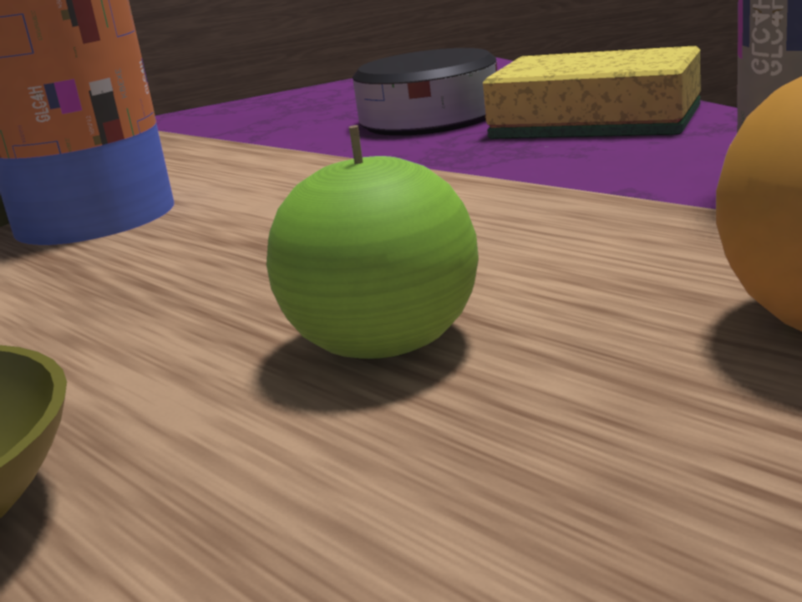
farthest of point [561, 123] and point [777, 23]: point [561, 123]
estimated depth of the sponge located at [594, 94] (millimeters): 469
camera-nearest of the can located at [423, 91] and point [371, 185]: point [371, 185]
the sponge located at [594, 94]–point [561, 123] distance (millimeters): 22
